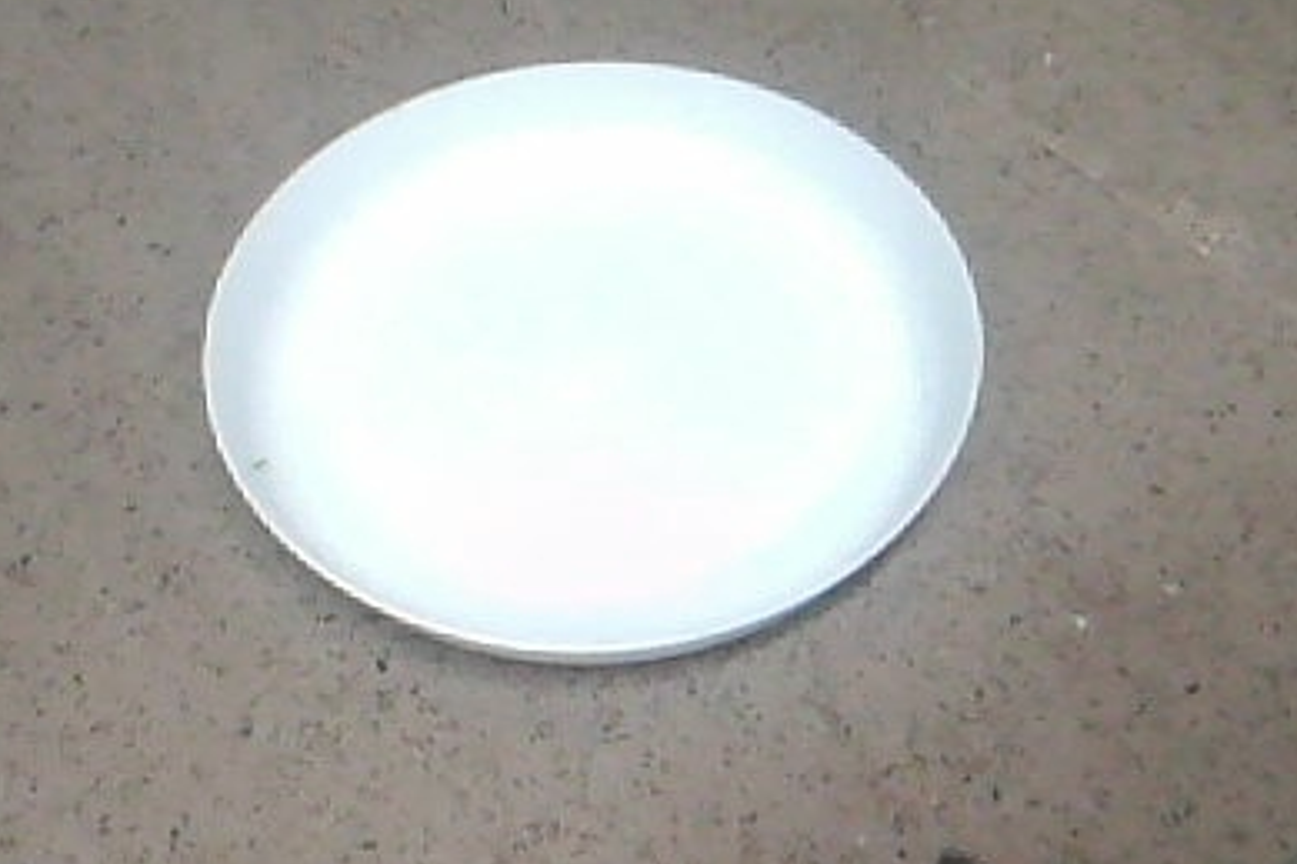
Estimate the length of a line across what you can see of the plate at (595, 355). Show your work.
Real size ≈ 18.3 cm
Opposite edges: (205, 363), (981, 363)
Size in pixels = 981 − 205 = 776 px
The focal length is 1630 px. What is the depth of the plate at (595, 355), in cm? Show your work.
Depth = focal length × real size ÷ size in pixels = 1630 × 18.3 ÷ 776 = 38.4 cm
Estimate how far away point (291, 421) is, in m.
0.394
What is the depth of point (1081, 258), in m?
0.420
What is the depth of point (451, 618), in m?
0.360
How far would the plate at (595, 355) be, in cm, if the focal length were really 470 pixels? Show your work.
Depth = focal length × real size ÷ size in pixels = 470 × 18.3 ÷ 776 = 11.1 cm
